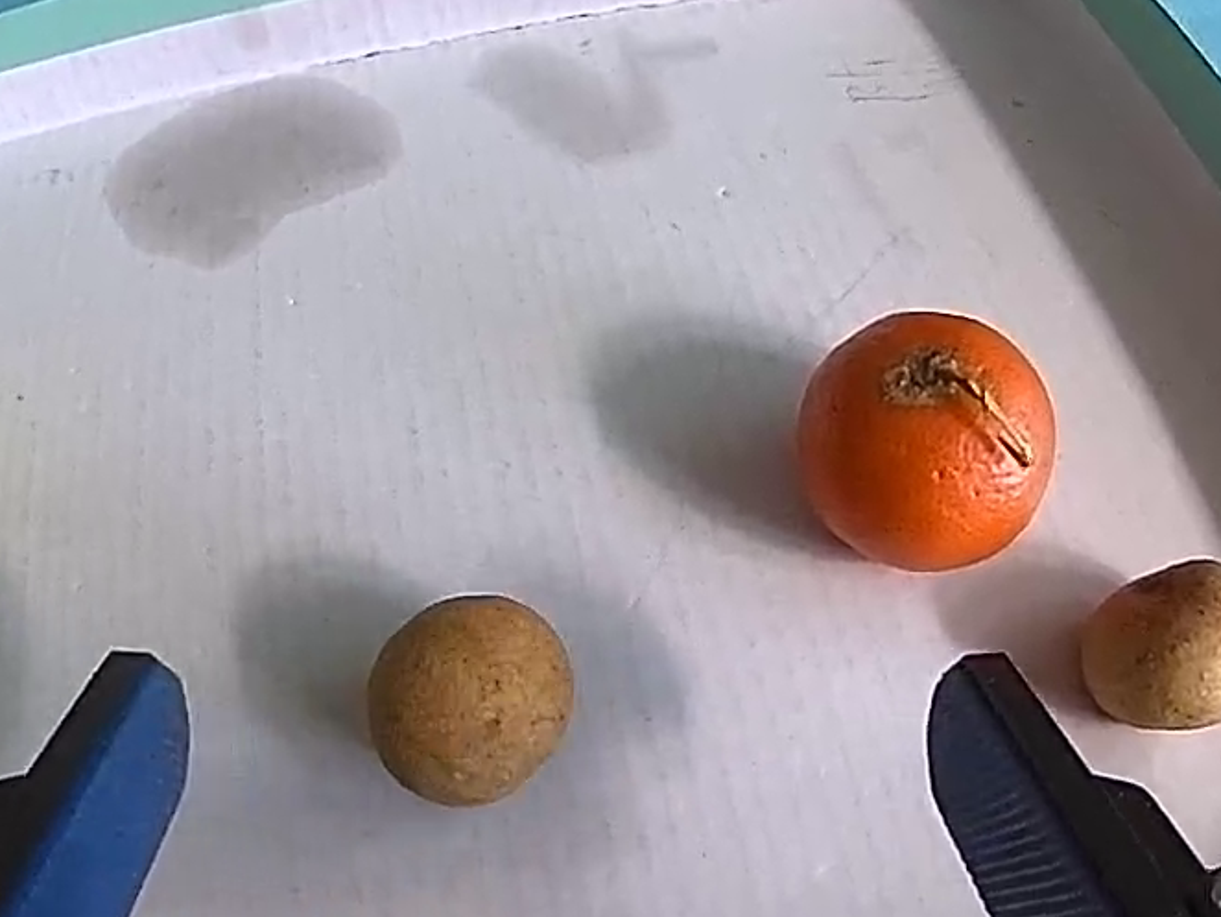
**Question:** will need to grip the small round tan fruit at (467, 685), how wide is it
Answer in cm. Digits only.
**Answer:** 2.6

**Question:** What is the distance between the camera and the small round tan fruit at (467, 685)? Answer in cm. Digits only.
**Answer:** 12.5

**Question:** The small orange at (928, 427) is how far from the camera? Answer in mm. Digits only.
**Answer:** 133

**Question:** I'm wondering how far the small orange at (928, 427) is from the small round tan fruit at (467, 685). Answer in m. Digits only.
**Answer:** 0.063

